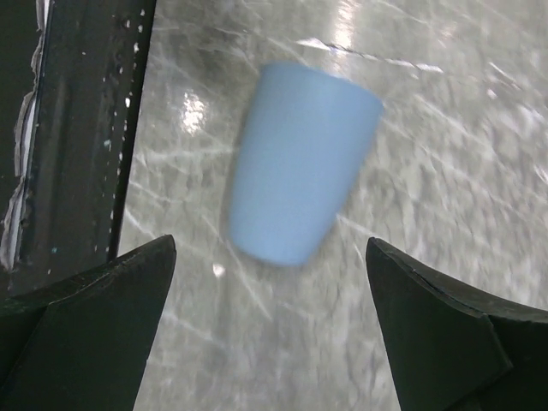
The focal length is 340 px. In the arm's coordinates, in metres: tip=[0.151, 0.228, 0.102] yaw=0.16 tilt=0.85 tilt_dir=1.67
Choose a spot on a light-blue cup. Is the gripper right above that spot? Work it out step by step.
Light-blue cup: at (311, 124)
Where the gripper would land: (267, 234)
Offset right in the picture ≈ 0.023 m
Offset up in the picture ≈ 0.059 m
Picture right, in the arm's axes = (cos(yaw), sin(yaw)) = (cos(0.16), sin(0.16)) = (0.987, 0.159)
Picture up, in the arm's axes = (-sin(yaw), cos(yaw)) = (-0.159, 0.987)
Move = offset right × picture right + offset up × picture up = 0.023 × (0.987, 0.159) + 0.059 × (-0.159, 0.987) = (0.013, 0.062) m
Goal = tip + move = (0.151, 0.228) + (0.013, 0.062) = (0.164, 0.290) m
Length of the move = √(0.013² + 0.062²) = 0.063 m
Lined up (within 0.02 m)? 0.063 ≥ 0.02, so no
